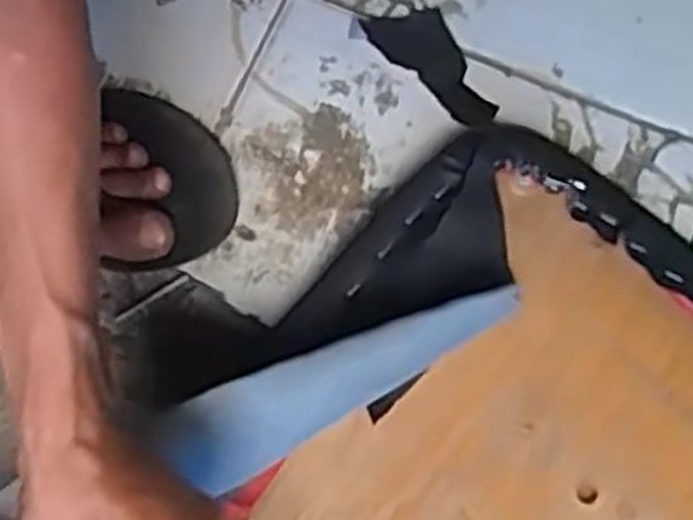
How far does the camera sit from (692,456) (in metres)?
0.541

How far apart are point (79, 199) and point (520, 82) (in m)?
0.347

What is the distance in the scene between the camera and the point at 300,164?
60.1 centimetres

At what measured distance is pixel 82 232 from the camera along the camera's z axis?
380 millimetres

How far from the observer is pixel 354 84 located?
616 mm

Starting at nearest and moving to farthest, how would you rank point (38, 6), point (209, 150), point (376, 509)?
point (38, 6)
point (376, 509)
point (209, 150)

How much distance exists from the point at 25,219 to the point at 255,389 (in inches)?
6.73

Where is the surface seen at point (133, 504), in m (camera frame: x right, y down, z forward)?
(-0.086, 0.098, 0.383)

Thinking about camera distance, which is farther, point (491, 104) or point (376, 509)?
point (491, 104)

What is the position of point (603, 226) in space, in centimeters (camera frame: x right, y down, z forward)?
(15.2, -2.1, 57.9)

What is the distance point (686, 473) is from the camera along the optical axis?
1.768 feet

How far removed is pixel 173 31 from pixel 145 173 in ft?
0.362

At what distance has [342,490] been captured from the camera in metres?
0.530

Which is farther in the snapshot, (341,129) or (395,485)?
(341,129)

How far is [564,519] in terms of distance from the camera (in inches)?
20.99

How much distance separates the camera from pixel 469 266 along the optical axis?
0.550 m

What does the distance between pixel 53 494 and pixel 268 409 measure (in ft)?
0.459

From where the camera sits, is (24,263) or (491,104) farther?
(491,104)

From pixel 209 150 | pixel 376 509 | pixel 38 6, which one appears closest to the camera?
pixel 38 6

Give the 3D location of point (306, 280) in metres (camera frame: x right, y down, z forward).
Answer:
(-0.025, 0.012, 0.582)

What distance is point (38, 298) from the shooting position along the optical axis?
0.368m

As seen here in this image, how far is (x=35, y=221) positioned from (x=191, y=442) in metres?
0.165

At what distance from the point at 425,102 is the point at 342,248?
11.2 centimetres
